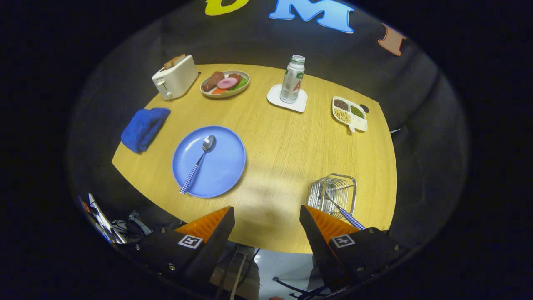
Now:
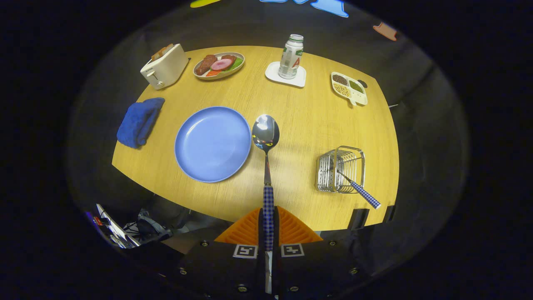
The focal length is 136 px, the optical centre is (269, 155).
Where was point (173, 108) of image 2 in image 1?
[177, 121]
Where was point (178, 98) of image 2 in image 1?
[183, 112]
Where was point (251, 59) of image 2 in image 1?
[255, 80]
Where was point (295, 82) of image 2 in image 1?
[295, 107]
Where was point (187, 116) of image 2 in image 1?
[189, 131]
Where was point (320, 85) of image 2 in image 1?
[320, 110]
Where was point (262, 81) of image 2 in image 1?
[263, 104]
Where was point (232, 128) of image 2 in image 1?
[229, 149]
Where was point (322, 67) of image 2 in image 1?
[324, 91]
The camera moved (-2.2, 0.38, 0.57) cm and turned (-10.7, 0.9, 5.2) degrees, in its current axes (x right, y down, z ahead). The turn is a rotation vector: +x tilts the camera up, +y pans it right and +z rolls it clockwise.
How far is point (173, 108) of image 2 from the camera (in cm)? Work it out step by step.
In image 1: (177, 121)
Lens distortion: too large to triangulate
Depth ≈ 34.4 cm
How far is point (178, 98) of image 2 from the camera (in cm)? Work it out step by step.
In image 1: (183, 112)
Lens distortion: too large to triangulate
Depth ≈ 35.4 cm
